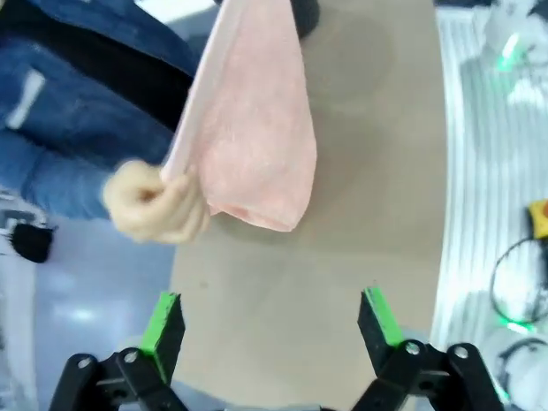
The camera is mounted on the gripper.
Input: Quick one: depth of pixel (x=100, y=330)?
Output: Roughly 81.6 in.
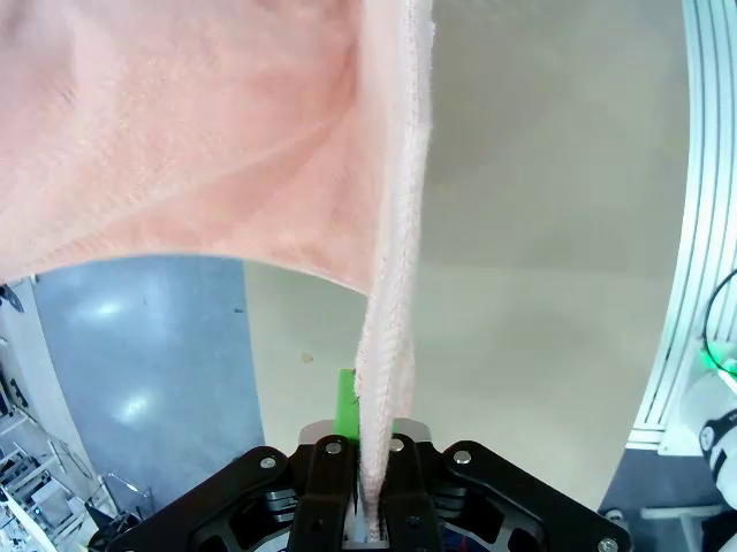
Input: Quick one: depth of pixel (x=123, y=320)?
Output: Roughly 83.3 in.
